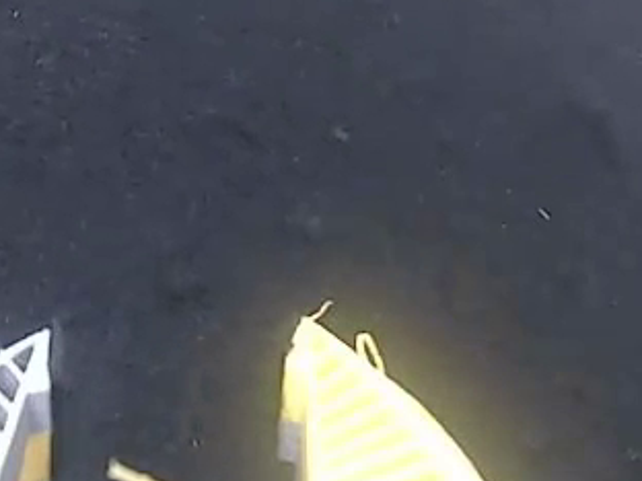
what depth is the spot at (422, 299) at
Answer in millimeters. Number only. 243
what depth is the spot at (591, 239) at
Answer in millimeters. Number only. 282
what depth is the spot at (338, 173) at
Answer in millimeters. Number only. 251
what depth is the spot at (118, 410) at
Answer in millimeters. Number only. 191
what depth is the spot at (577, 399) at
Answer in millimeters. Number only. 249
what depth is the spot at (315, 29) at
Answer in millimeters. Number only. 276
